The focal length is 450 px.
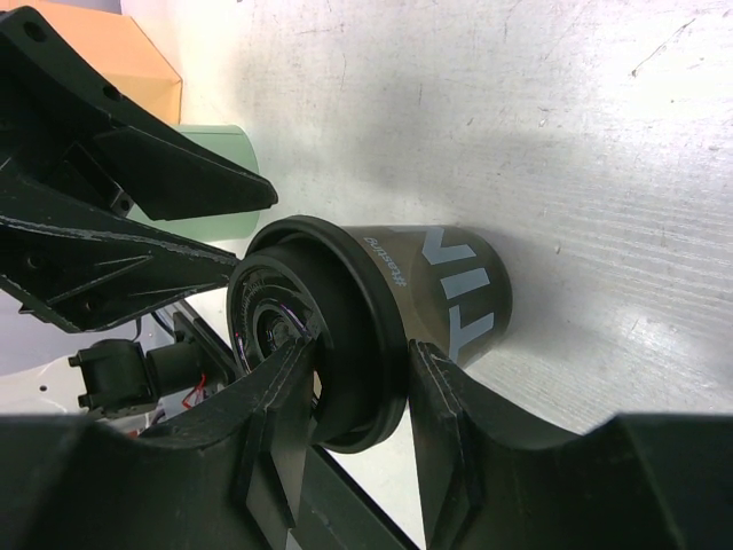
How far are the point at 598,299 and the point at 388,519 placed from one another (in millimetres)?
234

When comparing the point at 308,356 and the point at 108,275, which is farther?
the point at 108,275

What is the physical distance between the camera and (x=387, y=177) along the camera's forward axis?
0.851 feet

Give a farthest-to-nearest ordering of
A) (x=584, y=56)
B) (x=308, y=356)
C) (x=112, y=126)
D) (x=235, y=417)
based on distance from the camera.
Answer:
(x=112, y=126) → (x=584, y=56) → (x=308, y=356) → (x=235, y=417)

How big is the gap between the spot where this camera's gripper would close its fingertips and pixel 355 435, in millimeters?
35

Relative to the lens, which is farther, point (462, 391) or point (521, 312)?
point (521, 312)

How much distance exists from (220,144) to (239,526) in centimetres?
35.6

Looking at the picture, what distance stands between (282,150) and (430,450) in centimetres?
29.0

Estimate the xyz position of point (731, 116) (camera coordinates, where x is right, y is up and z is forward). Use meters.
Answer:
(0.111, 0.048, 0.135)

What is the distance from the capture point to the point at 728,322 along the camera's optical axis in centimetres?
14.4

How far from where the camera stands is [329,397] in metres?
0.134

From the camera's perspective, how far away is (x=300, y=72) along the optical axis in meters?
0.310

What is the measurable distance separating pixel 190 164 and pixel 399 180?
0.362ft

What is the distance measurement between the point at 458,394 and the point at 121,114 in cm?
18.2

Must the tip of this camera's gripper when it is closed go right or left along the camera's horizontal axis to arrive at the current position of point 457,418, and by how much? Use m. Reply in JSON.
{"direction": "right", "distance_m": 0.020}

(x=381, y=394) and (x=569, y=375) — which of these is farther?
(x=569, y=375)

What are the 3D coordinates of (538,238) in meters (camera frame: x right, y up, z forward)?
(0.074, 0.015, 0.192)

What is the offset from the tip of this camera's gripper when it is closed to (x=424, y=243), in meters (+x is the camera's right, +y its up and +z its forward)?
(0.027, 0.030, 0.029)

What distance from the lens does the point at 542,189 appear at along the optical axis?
0.187 m

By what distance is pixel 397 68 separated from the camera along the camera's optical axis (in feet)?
0.784

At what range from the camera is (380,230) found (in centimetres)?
17.2

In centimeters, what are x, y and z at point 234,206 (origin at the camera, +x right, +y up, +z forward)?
(-6.2, 3.2, 21.5)

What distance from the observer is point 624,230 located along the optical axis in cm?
16.4

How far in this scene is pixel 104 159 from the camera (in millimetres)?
201

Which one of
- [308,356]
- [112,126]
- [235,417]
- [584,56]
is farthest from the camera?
[112,126]

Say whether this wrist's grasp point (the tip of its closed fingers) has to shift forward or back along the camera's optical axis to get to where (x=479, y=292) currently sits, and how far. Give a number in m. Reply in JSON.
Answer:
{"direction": "forward", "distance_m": 0.036}

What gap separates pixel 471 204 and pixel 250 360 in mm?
124
